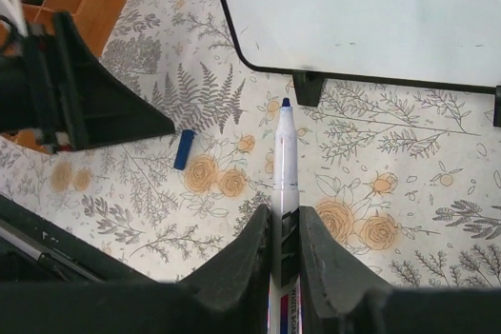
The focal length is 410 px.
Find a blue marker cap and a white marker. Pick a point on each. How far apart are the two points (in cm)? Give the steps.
Blue marker cap: pixel (186, 139), depth: about 42.3 cm
White marker: pixel (284, 303), depth: about 12.4 cm
Gap across the image: about 12.5 cm
Depth gap = 42.3 - 12.4 = 29.9 cm
Total distance = sqrt(gap across the image^2 + depth gap^2) = sqrt(12.5^2 + 29.9^2) = 32.4 cm
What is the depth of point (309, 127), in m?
0.371
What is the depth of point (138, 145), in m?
0.460
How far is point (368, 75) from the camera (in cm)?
32.7
